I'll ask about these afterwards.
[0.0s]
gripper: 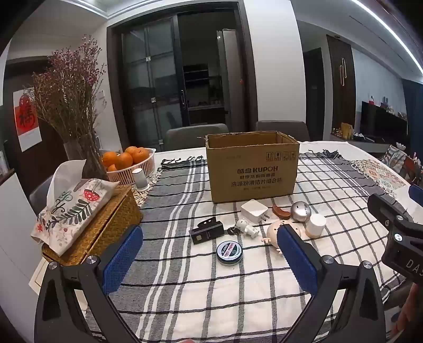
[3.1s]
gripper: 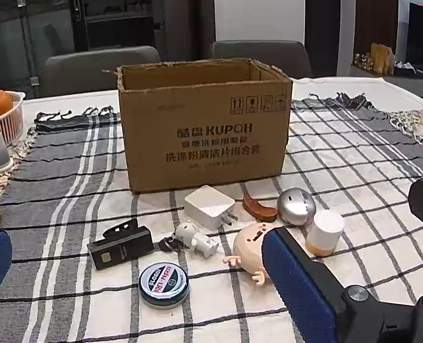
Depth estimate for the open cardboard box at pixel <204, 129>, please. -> about 39.0 centimeters
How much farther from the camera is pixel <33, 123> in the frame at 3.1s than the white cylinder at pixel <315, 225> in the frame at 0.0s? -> 35.4 centimeters
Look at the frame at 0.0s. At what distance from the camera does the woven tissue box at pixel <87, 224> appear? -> about 23.7 centimeters
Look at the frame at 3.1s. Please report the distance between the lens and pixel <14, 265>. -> about 28.6 centimeters
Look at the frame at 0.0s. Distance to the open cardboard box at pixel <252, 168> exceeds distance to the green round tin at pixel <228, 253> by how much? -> about 10.8 centimeters
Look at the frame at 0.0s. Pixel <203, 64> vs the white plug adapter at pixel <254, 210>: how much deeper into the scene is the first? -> about 216.7 centimeters
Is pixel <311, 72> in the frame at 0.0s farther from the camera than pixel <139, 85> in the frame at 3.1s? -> yes
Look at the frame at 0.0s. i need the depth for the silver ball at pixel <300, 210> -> about 32.6 centimeters
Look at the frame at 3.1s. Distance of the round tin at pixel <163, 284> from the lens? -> about 27.8 centimeters
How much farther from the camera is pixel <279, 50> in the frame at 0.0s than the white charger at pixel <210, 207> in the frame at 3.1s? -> 79.8 centimeters
